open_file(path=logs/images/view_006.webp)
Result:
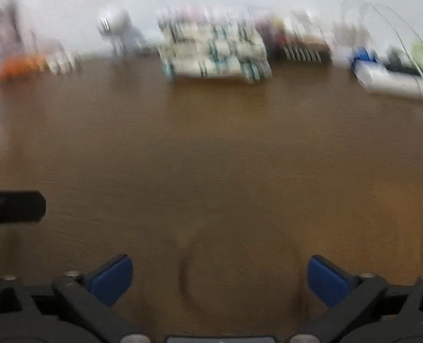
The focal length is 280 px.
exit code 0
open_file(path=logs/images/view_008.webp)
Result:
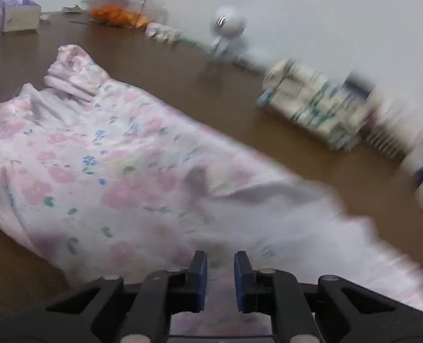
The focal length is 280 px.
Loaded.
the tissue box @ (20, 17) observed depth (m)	0.50
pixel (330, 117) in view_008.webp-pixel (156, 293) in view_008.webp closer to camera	pixel (156, 293) in view_008.webp
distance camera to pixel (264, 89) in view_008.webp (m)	0.46
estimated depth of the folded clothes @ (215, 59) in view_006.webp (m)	0.42
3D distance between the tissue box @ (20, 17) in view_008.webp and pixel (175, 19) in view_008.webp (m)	0.45
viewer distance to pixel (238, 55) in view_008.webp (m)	0.67
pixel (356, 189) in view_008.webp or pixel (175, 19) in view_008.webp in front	pixel (356, 189) in view_008.webp
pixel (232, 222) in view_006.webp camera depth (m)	0.20
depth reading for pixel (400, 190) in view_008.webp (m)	0.37
